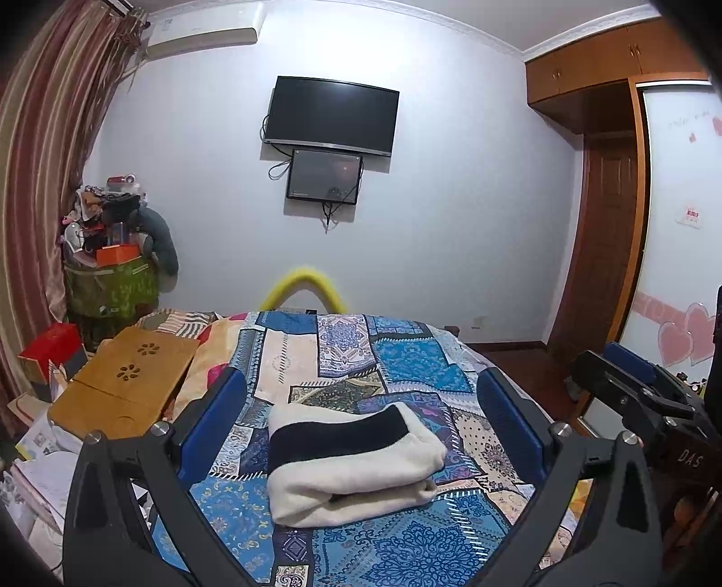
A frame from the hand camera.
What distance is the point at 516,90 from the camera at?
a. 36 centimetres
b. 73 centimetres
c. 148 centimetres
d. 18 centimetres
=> c
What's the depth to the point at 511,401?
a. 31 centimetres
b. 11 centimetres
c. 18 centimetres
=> b
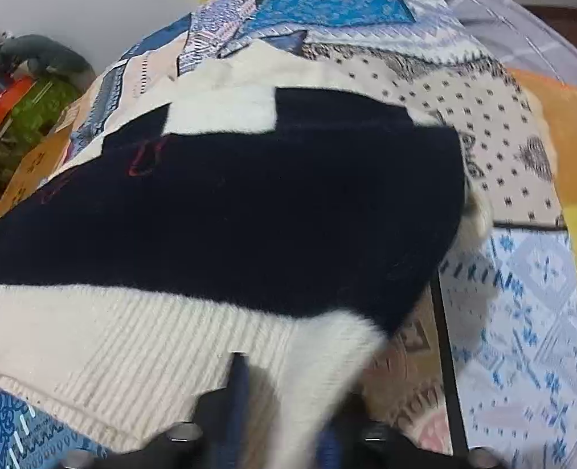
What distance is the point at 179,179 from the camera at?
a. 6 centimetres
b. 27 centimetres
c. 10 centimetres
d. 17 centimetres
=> d
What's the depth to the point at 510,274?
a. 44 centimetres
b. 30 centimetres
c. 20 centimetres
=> c
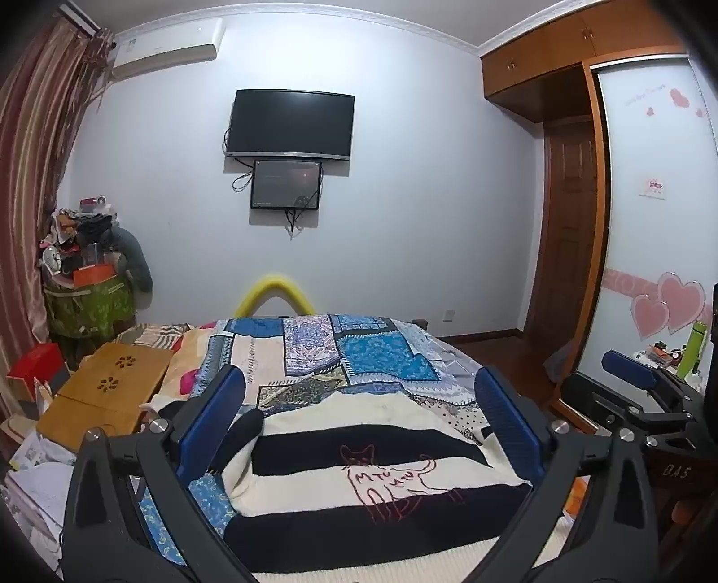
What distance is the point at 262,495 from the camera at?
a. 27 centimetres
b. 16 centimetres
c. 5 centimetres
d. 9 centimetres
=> a
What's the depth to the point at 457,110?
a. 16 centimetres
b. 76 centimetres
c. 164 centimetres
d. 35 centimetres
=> c
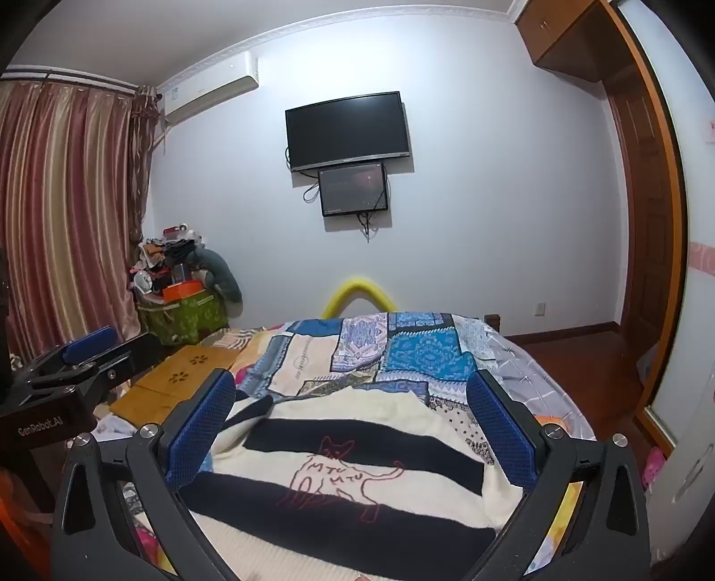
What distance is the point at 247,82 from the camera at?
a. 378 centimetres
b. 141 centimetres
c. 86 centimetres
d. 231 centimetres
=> b
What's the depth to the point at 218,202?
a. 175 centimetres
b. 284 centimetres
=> a
